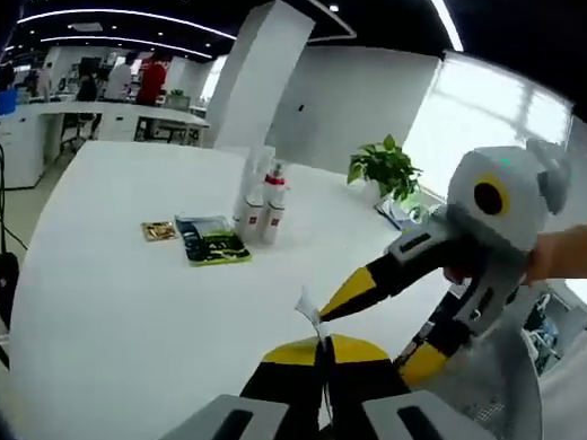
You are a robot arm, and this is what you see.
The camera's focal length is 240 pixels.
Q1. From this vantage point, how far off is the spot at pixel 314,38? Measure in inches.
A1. Around 121.4 in.

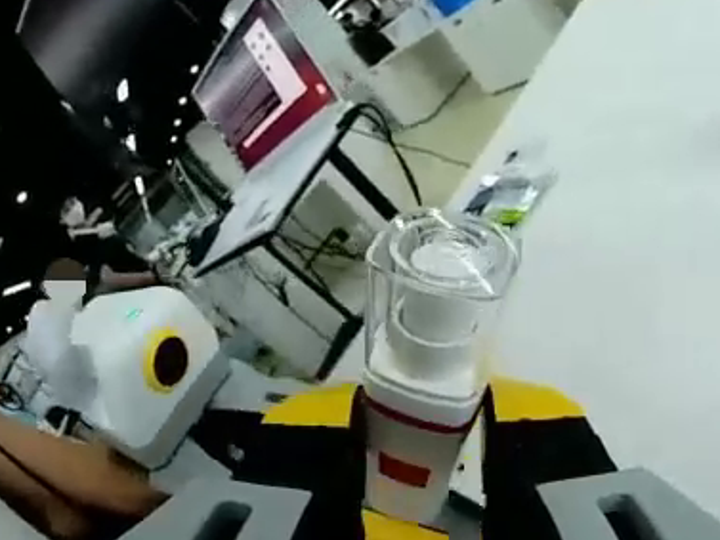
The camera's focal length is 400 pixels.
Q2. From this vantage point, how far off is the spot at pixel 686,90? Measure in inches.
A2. Around 12.0 in.

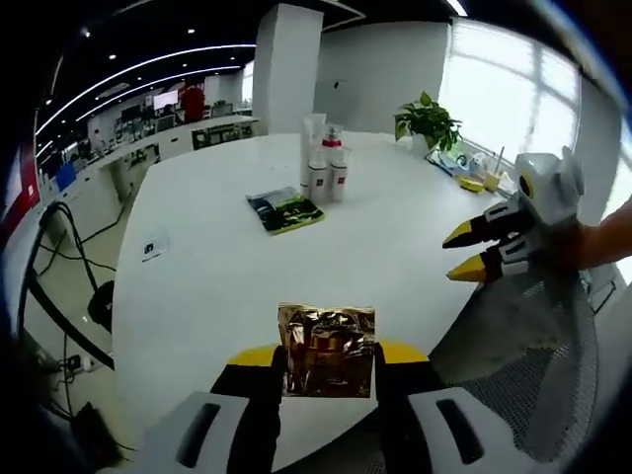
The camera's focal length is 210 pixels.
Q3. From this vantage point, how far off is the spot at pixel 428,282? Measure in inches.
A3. Around 11.6 in.

